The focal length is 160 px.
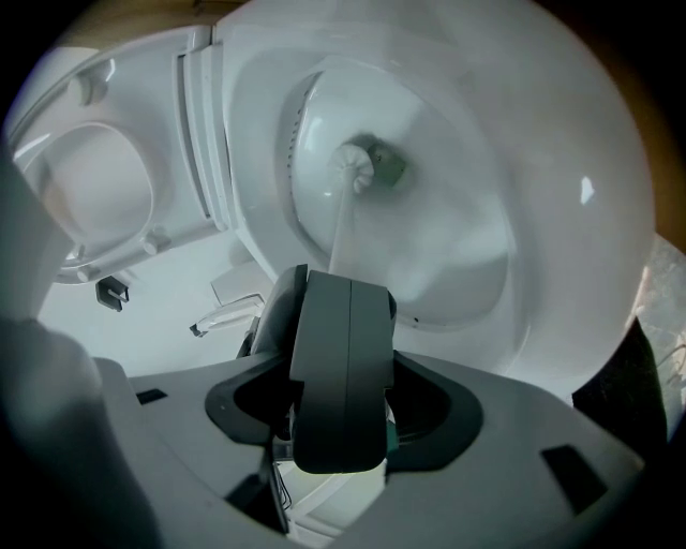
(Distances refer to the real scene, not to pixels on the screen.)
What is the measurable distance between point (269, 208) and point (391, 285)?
280mm

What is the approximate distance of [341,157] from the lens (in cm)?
23.8

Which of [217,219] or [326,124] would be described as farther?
[217,219]

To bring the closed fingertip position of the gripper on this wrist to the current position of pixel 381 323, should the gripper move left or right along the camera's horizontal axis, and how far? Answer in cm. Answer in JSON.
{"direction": "right", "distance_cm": 3.2}

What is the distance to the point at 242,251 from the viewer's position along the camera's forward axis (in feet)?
3.564

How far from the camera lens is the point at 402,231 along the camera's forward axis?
1.012ft

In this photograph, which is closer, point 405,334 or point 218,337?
point 405,334

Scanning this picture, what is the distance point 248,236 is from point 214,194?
11.0cm

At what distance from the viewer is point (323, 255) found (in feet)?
1.042

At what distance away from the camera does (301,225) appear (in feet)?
1.113

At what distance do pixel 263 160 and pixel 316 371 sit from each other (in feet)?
1.030

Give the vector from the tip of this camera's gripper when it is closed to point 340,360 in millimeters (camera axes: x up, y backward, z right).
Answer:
(3, 21, 6)

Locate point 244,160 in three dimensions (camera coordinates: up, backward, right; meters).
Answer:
(0.183, -0.207, -0.159)

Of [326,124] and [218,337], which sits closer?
[326,124]

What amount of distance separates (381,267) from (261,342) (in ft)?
0.841

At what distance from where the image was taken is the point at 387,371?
0.279 feet

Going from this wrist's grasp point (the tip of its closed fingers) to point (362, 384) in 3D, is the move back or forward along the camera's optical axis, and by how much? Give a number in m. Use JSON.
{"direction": "back", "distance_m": 0.027}

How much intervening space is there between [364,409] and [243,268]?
1.130m

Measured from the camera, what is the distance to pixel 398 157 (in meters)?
0.286

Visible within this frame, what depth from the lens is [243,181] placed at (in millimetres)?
234

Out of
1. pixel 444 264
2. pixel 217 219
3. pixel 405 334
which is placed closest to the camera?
pixel 405 334

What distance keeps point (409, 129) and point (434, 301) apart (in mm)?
298

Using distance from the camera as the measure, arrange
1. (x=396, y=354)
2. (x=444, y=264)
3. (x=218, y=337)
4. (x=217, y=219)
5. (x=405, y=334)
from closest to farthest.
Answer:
(x=396, y=354) < (x=405, y=334) < (x=444, y=264) < (x=217, y=219) < (x=218, y=337)

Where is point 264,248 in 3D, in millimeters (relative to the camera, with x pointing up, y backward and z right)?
(47, -283, -147)

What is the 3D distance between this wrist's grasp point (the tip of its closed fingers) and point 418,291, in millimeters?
219

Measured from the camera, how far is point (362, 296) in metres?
0.108

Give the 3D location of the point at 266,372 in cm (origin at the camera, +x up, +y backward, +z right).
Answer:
(-5.0, -6.9, -3.8)
